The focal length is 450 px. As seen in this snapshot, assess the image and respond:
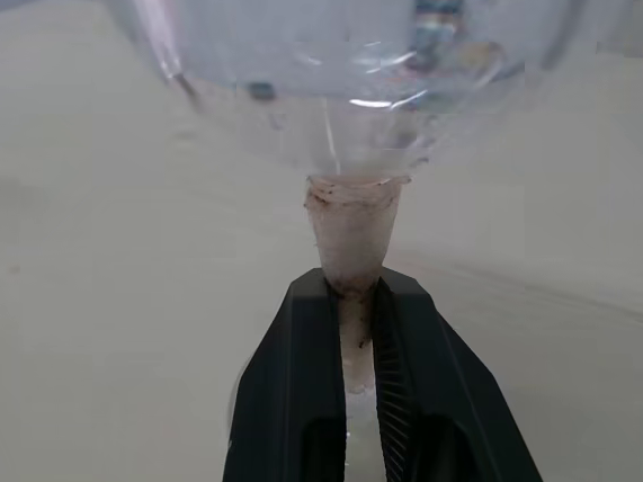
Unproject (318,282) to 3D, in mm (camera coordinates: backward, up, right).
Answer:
(-85, -8, -1)

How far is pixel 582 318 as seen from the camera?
0.508ft

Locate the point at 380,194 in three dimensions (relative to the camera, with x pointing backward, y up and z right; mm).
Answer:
(-74, 8, 10)

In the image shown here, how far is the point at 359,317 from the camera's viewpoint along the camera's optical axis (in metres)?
0.090

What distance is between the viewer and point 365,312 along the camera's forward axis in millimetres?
90

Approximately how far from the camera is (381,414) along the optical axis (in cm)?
7.8

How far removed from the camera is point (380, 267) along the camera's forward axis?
86 mm

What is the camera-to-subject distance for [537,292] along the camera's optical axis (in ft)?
0.541

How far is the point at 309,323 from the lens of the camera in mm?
72

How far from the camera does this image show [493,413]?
63 mm

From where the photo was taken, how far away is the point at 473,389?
0.065m
